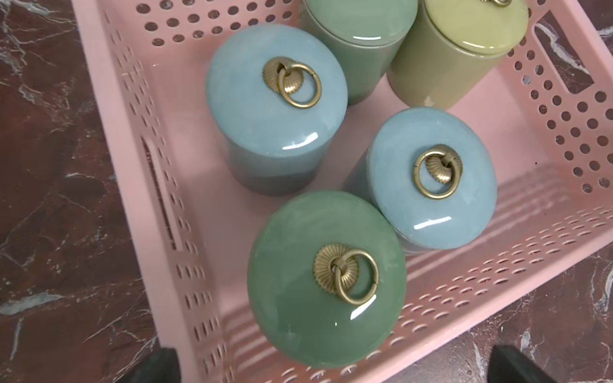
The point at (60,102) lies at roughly 258 mm from the camera.
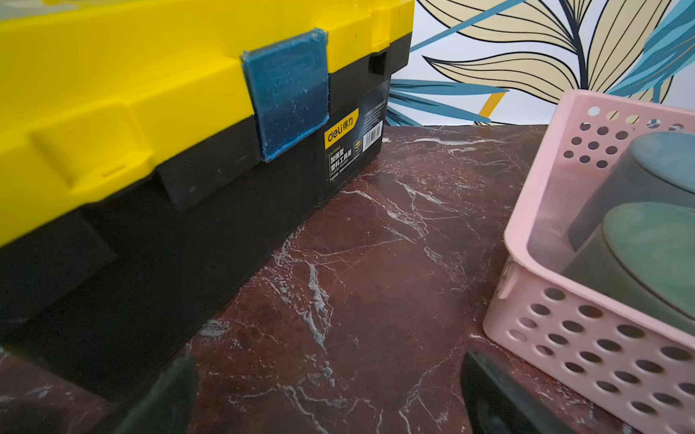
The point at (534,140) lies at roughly 391 mm from the camera.
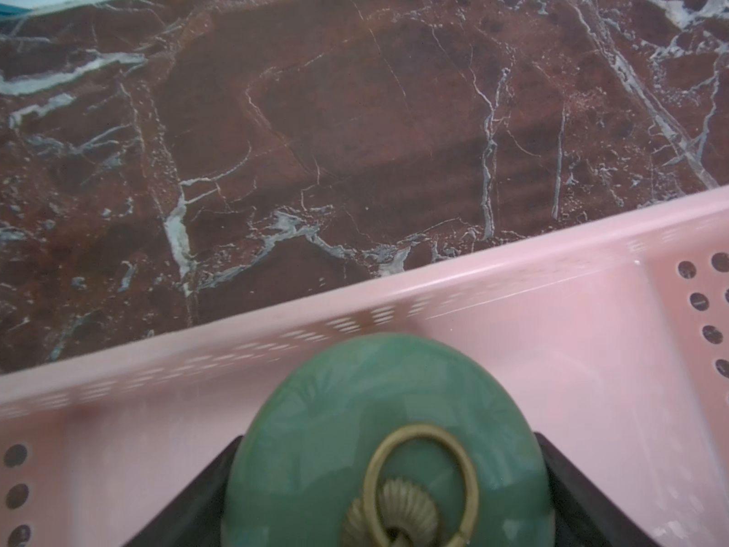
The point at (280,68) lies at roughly 195 mm from the camera.
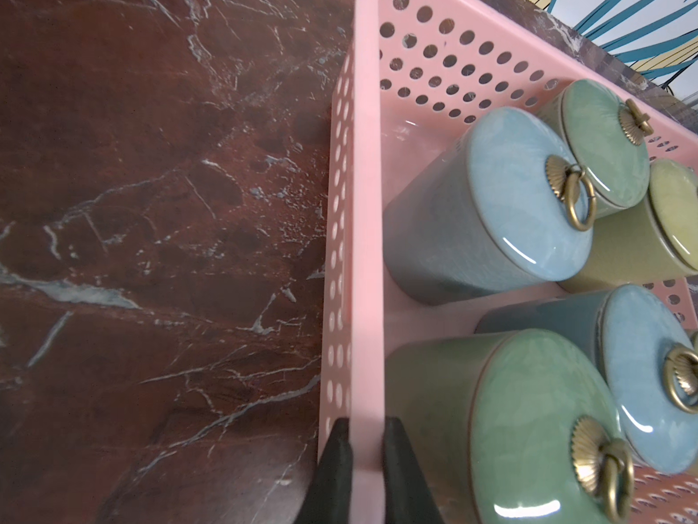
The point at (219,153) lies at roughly 172 mm from the camera.
